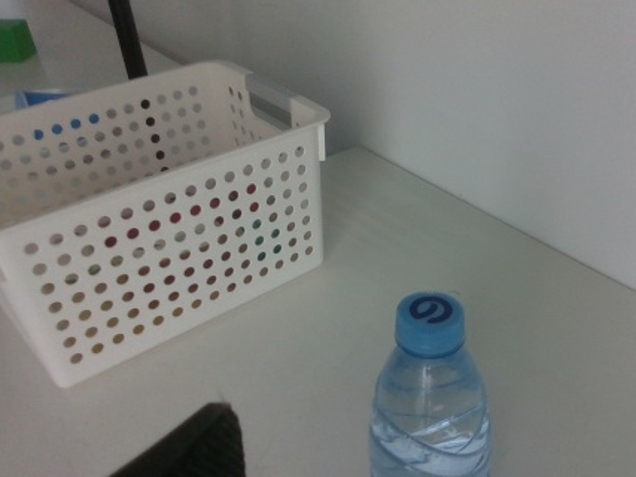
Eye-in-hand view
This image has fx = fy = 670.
how much distance between gripper fingers and the bottle
[centimetres] Tell me briefly.
Answer:
approx 18.2 centimetres
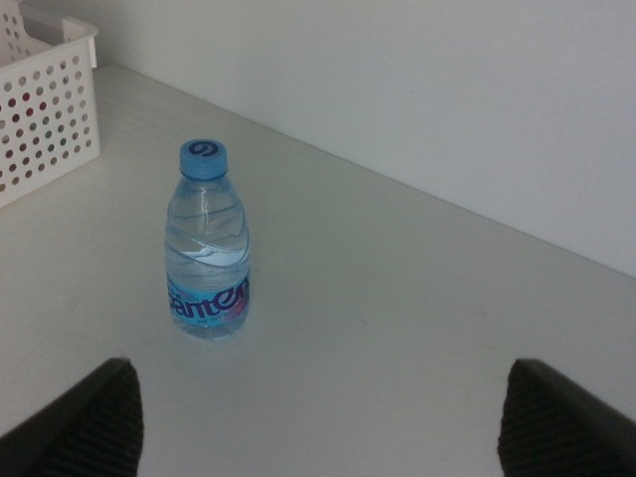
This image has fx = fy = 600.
how much distance between gripper fingers and the bottle
[centimetres] Tell me briefly.
Answer:
approx 30.0 centimetres
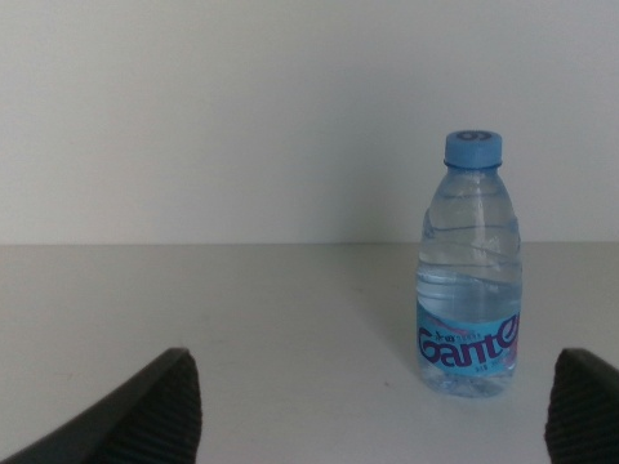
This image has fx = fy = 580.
how much distance between gripper fingers and the bottle
[centimetres] Tell me briefly.
Answer:
approx 22.7 centimetres
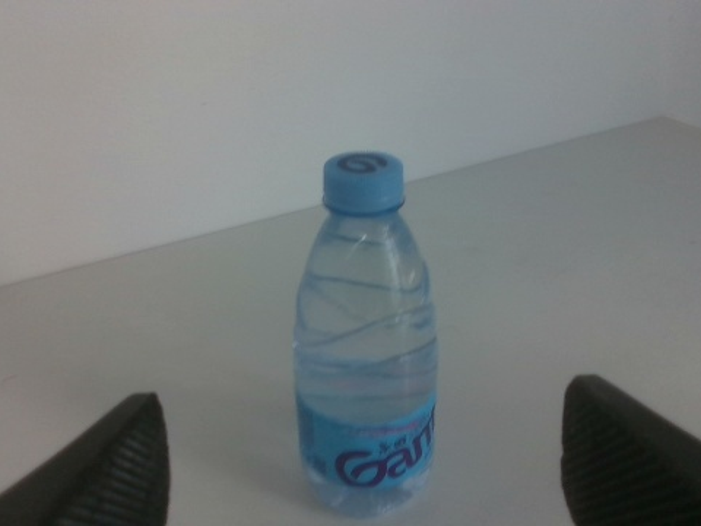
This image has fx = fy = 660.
how much distance between gripper fingers and the bottle
[centimetres] Tell me briefly.
Answer:
approx 13.3 centimetres
